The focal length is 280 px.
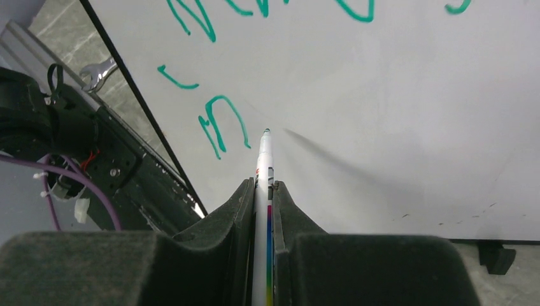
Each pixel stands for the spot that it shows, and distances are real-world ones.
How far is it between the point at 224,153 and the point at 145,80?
82 mm

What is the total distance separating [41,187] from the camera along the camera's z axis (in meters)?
0.423

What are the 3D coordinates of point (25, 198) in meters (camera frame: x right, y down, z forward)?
(-0.394, 0.073, 0.431)

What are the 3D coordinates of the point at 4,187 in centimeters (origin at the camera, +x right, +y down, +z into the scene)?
(-44.1, 5.7, 44.6)

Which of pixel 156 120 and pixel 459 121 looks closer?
pixel 459 121

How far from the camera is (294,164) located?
0.228 metres

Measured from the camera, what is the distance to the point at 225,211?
99mm

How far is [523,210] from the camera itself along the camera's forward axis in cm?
21.6

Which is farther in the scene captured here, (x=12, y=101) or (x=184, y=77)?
(x=12, y=101)

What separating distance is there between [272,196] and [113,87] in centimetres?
39.2

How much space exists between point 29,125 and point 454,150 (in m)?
0.400

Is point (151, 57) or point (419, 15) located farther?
point (151, 57)

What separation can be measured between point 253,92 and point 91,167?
32.5 centimetres

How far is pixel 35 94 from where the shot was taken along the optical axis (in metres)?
0.308

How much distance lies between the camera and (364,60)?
16.5cm

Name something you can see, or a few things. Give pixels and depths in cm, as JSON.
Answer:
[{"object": "board", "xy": [382, 115], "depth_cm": 18.5}, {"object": "white marker", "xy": [263, 159], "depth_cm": 15.4}]

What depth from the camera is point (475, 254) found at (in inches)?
10.38

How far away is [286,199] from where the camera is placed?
0.116 m
